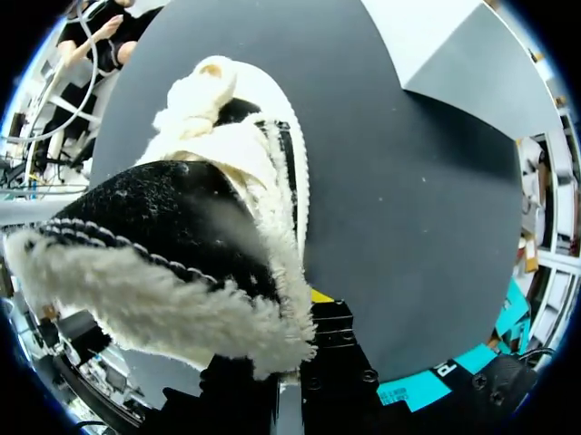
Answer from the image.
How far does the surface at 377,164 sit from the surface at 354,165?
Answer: 20 mm
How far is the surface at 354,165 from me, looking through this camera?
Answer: 142 mm
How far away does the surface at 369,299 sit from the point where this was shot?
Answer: 145 mm
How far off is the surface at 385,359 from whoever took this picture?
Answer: 148 mm
